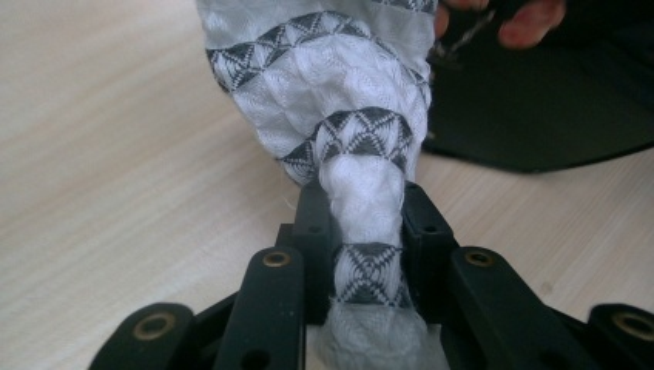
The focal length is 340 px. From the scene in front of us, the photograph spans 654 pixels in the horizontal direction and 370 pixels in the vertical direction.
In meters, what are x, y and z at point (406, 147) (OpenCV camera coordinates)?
(0.021, -0.010, 0.088)

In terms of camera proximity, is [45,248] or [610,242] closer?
[45,248]

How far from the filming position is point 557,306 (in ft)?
0.54

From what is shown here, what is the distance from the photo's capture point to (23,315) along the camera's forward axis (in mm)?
128

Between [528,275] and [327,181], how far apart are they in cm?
13.6

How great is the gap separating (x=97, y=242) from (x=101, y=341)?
39mm

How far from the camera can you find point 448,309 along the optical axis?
0.248 feet

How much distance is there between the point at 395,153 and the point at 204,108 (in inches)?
4.77

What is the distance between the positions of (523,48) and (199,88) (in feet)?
0.49

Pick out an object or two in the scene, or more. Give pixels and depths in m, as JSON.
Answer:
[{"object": "tabletop", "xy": [116, 154], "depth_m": 0.156}]

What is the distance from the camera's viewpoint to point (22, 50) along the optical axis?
16.6 cm

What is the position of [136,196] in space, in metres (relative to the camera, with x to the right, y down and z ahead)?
(-0.086, 0.005, 0.150)

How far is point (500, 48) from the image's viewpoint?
0.13 meters

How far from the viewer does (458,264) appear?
69mm

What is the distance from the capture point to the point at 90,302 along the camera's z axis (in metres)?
0.13

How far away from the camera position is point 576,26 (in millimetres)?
119

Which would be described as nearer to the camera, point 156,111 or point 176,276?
point 176,276
